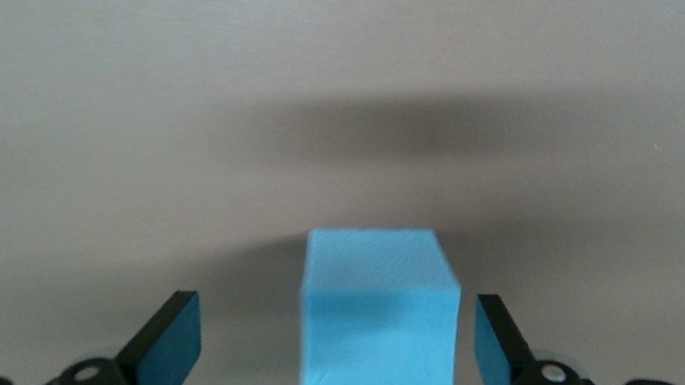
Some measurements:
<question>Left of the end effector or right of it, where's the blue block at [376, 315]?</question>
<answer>right</answer>
